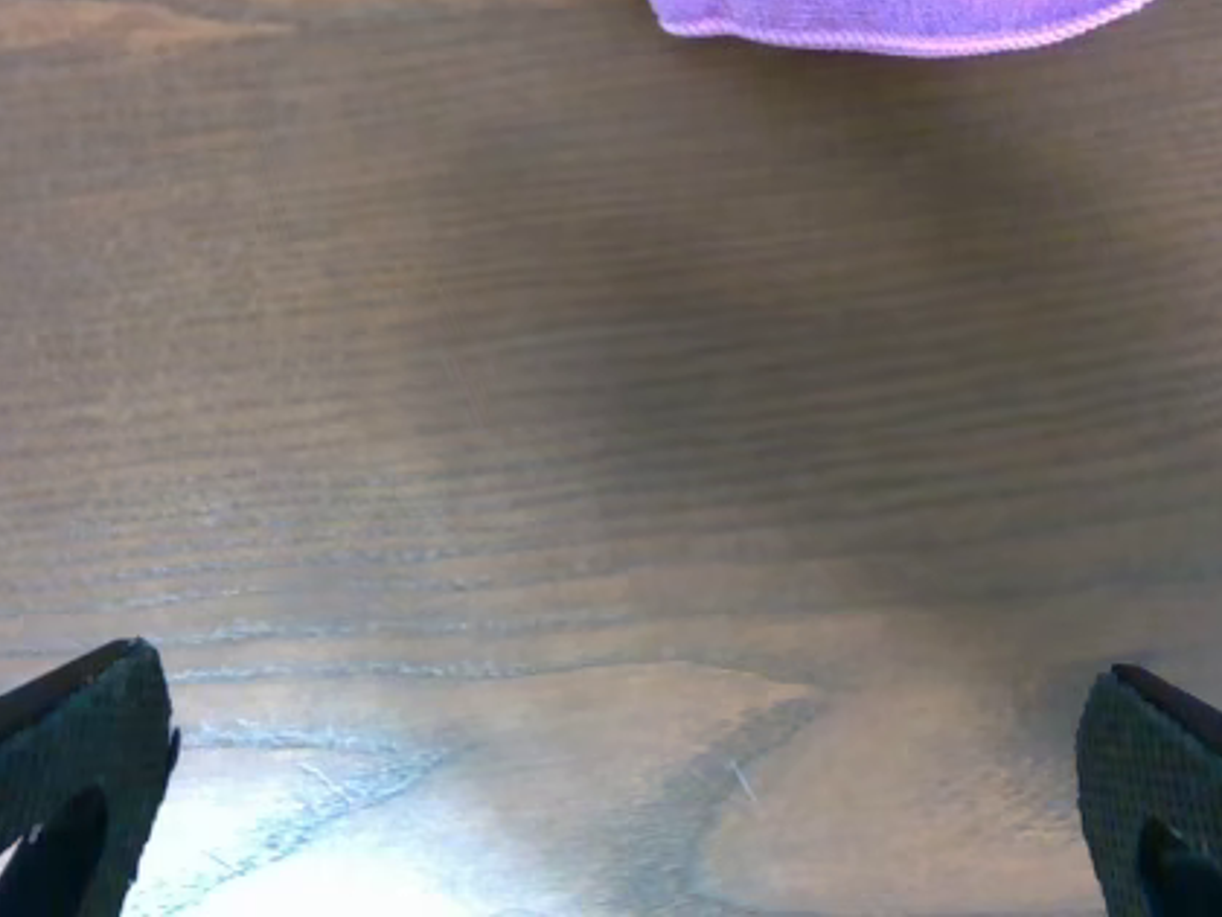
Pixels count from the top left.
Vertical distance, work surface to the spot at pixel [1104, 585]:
0.0 in
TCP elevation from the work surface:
4.8 in
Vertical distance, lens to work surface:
8.7 in
